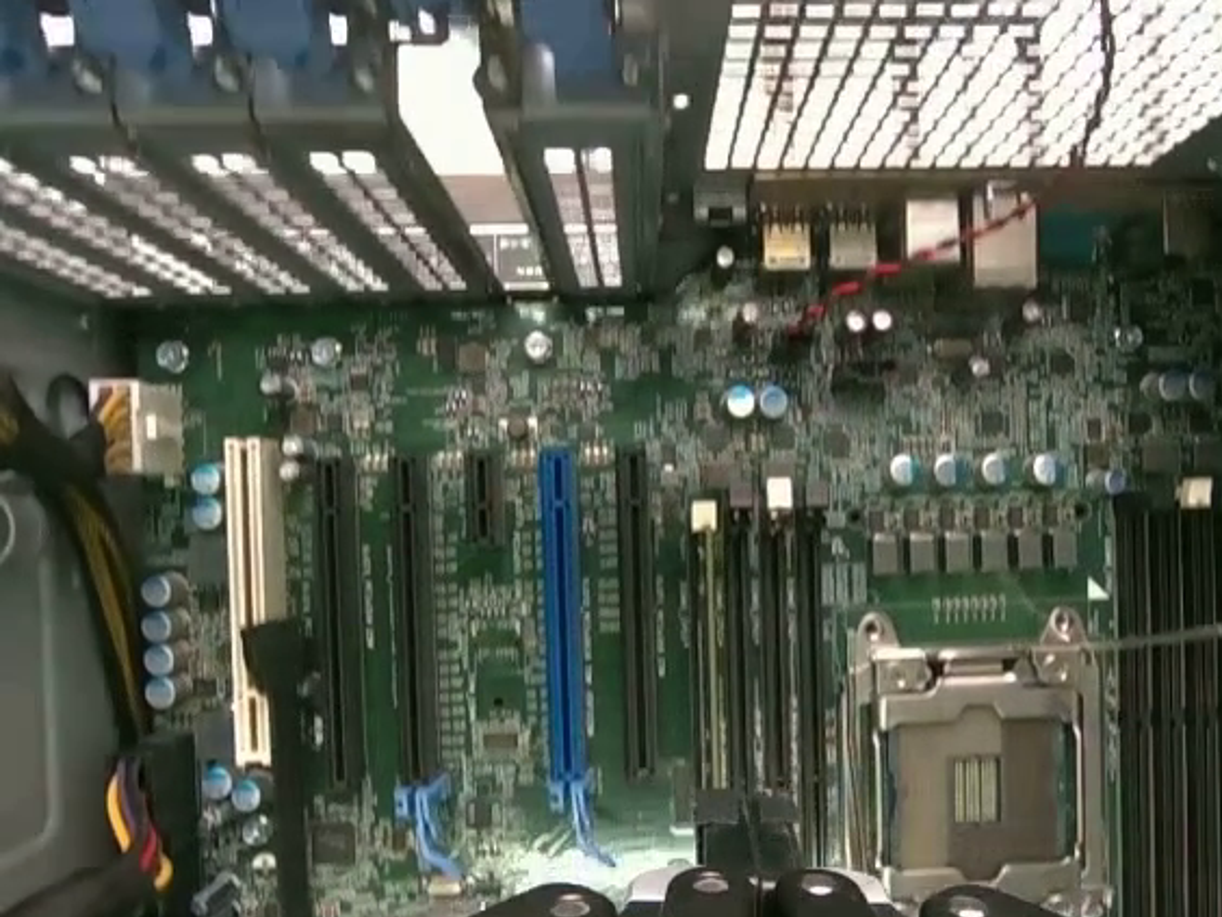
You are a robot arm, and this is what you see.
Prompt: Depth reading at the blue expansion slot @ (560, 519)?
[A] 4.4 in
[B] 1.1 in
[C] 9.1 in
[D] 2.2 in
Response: [C]

